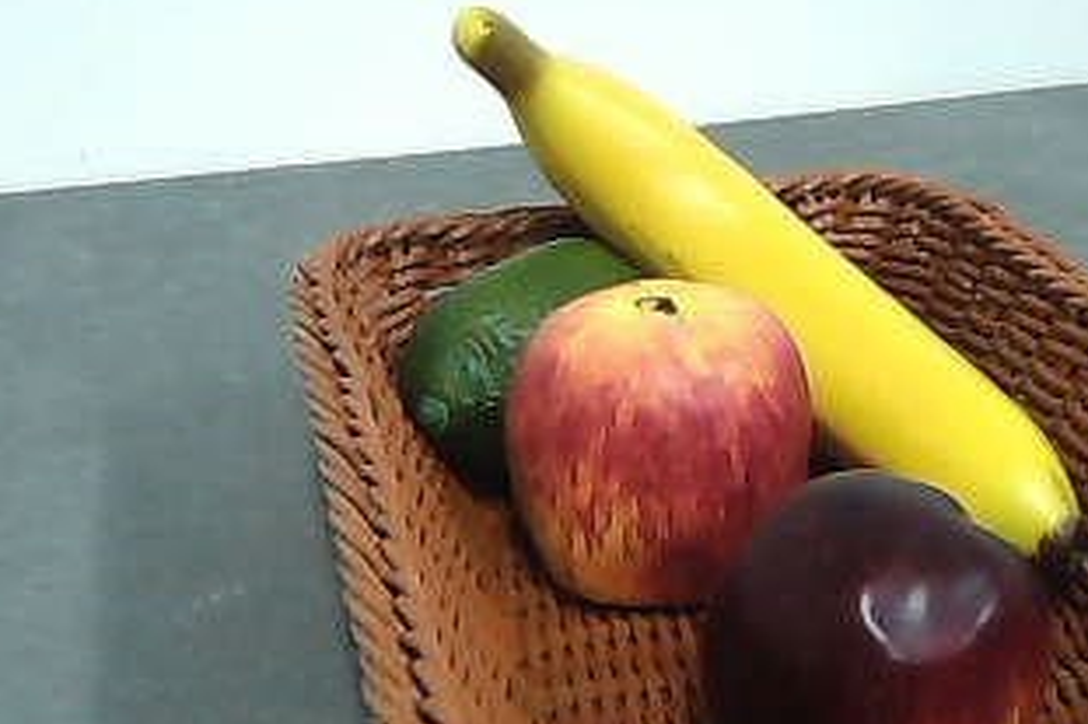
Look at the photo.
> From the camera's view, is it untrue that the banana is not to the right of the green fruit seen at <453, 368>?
Yes
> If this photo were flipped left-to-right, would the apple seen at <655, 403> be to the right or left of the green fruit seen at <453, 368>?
Left
